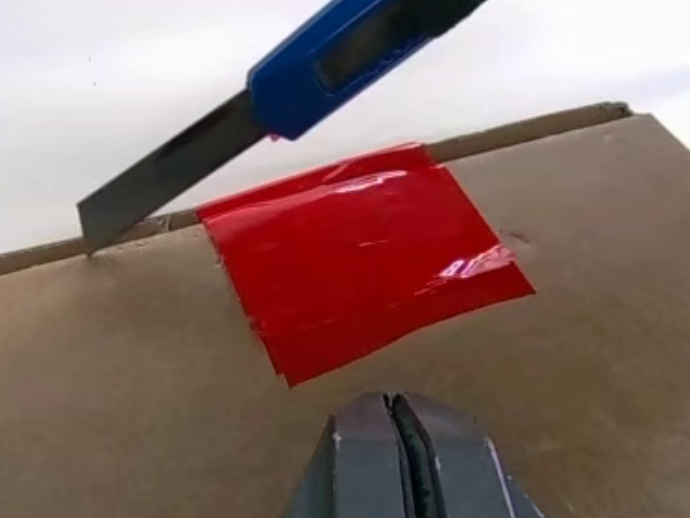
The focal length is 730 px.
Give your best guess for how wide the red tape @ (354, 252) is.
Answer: That'd be about 4.8 centimetres.
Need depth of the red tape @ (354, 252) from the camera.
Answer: That's 13.2 centimetres.
